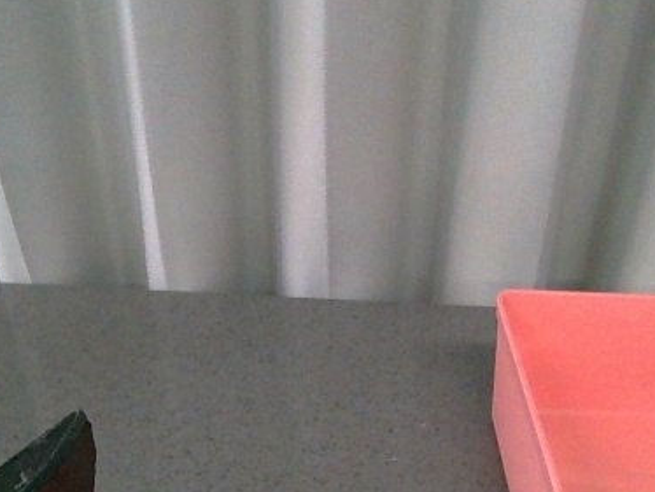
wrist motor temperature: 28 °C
**What margin of depth does the spot at pixel (288, 454) have over the pink bin at (524, 428)?**
8.8 cm

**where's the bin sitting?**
The bin is on the right side of the grey surface, in front of the curtain.

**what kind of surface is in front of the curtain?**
It's a grey, speckled countertop or tabletop.

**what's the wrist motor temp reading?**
The wrist motor temperature reads 28 °C.

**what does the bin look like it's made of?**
Pink plastic

